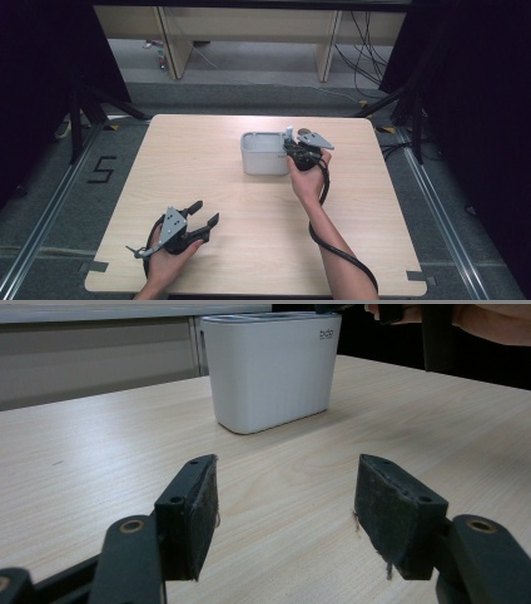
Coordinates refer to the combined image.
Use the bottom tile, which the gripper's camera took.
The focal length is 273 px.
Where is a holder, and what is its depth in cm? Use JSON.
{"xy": [269, 366], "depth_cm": 26.5}
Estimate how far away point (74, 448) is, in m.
0.270
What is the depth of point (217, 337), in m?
0.252
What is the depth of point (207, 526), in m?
0.087
